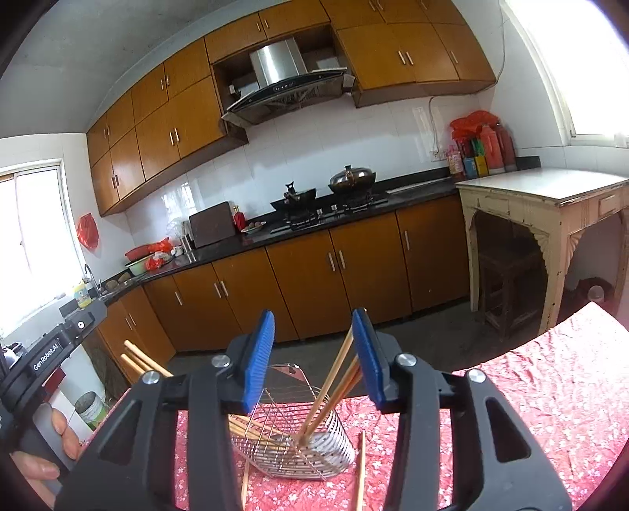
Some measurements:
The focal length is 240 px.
The surface at 473,328 sits 112 centimetres from the camera.
The surface at 269,124 sits 167 centimetres from the camera.
The surface at 339,439 sits 26 centimetres from the camera.
The surface at 199,311 sits 155 centimetres from the camera.
The surface at 117,202 sits 159 centimetres from the camera.
The surface at 336,194 sits 151 centimetres from the camera.
distance from the surface at 262,202 to the surface at 336,194 is roughly 64 centimetres
